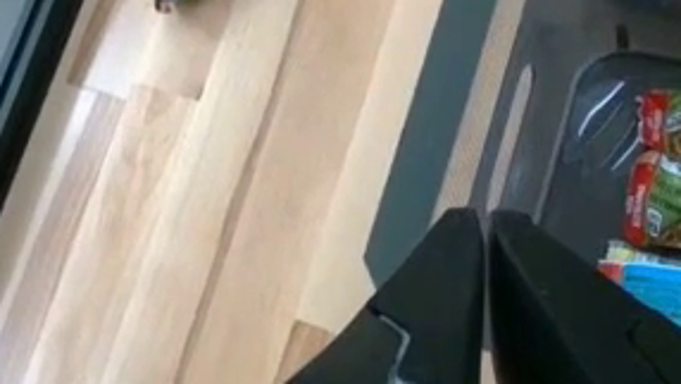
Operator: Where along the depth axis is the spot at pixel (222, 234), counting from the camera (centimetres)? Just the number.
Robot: 38
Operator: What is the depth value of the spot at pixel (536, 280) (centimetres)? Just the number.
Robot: 8
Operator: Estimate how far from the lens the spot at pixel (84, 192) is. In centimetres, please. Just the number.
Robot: 42
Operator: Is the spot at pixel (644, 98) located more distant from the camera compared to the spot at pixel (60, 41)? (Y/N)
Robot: N.
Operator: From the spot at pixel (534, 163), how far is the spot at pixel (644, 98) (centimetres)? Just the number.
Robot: 5
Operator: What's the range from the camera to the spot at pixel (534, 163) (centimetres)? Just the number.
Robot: 33
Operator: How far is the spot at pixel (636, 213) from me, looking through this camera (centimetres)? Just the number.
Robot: 29
